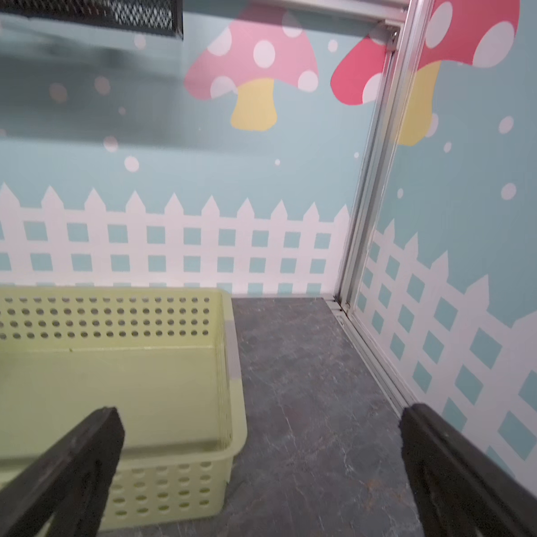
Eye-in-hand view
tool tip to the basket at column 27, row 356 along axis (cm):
21.0
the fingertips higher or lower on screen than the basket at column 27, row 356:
lower
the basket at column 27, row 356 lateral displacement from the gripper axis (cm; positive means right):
-28.3
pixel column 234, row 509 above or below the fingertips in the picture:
below
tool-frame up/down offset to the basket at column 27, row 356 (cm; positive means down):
17.1
